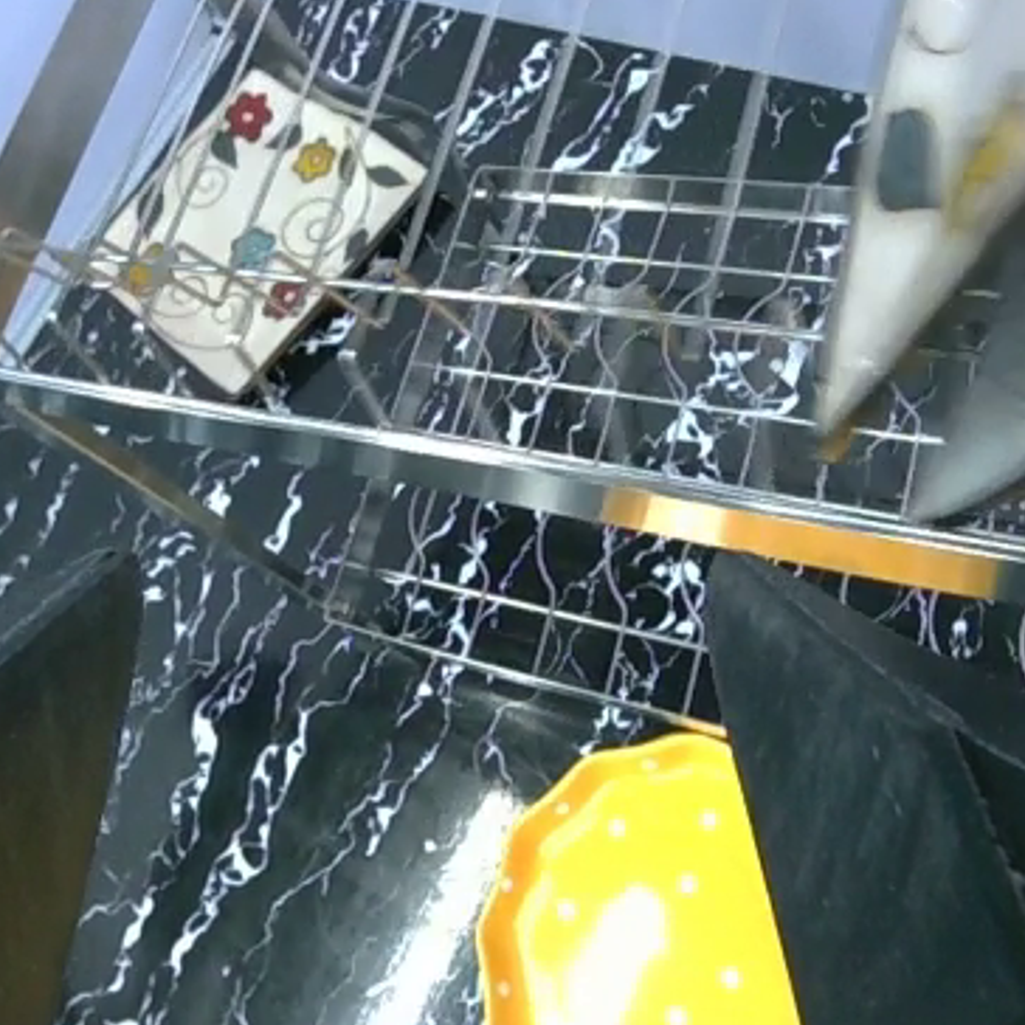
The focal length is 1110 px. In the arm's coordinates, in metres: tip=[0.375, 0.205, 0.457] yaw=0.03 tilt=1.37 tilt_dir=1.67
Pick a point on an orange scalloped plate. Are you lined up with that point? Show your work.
Orange scalloped plate: at (632, 961)
Going straight down, the gripper lands at: (760, 883)
Error right in the image ≈ -0.059 m
Error up in the image ≈ -0.033 m
Image right, in the arm's axes = (cos(yaw), sin(yaw)) = (cos(0.03), sin(0.03)) = (1.000, 0.030)
Image up, in the arm's axes = (-sin(yaw), cos(yaw)) = (-0.030, 1.000)
Move = error right × image right + error up × image up = -0.059 × (1.000, 0.030) + (-0.033) × (-0.030, 1.000) = (-0.058, -0.035) m
Target = tip + move = (0.375, 0.205) + (-0.058, -0.035) = (0.317, 0.170) m
Length of the move = √((-0.058)² + (-0.035)²) = 0.068 m
Lined up (within 0.02 m)? 0.068 ≥ 0.02, so no
